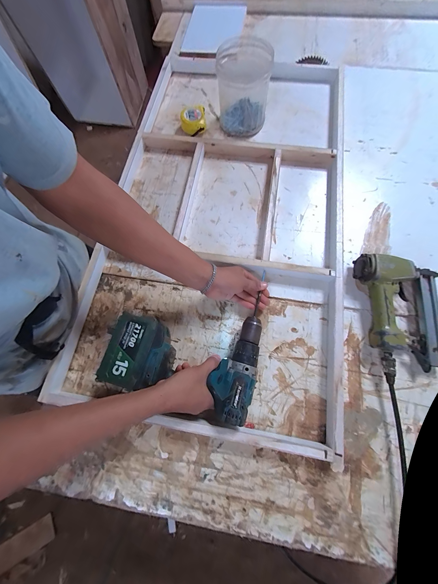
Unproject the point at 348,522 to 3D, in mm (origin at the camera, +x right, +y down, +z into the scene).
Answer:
(226, 402, 381)

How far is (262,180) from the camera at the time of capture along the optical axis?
616 millimetres

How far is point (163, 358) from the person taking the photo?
40.6cm

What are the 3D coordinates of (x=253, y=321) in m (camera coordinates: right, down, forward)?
(0.069, 0.060, 0.440)

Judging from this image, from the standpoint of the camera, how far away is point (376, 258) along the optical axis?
0.458 m

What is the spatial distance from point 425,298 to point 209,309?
0.470m

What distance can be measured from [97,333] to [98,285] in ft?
0.387

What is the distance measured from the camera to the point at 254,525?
1.254 feet

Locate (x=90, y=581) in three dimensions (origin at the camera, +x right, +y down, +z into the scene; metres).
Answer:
(-0.589, 1.333, 1.003)

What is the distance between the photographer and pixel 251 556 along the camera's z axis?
3.538 ft

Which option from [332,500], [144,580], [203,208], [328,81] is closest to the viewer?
[332,500]

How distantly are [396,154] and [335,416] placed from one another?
71.8 centimetres

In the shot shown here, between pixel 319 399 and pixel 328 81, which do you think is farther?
pixel 328 81

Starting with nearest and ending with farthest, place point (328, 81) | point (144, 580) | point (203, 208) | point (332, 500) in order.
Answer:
point (332, 500) < point (203, 208) < point (328, 81) < point (144, 580)

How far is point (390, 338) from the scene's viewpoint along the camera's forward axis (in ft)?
1.368

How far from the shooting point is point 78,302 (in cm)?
48.4

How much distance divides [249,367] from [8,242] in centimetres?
37.6

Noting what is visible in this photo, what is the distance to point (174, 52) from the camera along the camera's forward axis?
0.839 meters

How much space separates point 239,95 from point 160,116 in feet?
0.882

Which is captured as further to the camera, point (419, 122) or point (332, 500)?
point (419, 122)

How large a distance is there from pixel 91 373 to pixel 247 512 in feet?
1.309

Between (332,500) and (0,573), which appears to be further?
(0,573)

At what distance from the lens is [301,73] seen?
755mm
